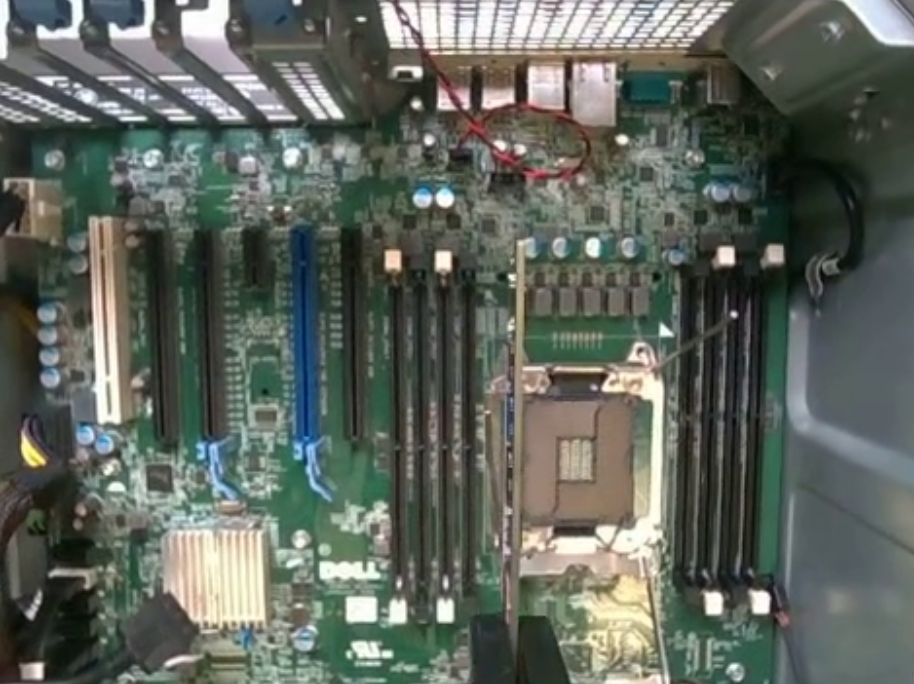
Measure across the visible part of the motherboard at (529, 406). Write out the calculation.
True size ≈ 30.4 cm
Endpoints: (78, 453), (782, 381)
Apparent size = √((782 - 78)² + (453 - 381)²) = 708 px
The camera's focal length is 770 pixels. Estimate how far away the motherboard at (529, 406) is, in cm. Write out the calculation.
Distance from the camera = focal length · true size / apparent size = 770 · 30.4 / 708 = 33.1 cm
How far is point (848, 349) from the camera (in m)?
0.290
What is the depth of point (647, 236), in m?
0.328
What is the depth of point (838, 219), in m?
0.290
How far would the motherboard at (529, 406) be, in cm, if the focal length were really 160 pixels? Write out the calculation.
Distance from the camera = focal length · true size / apparent size = 160 · 30.4 / 708 = 6.9 cm
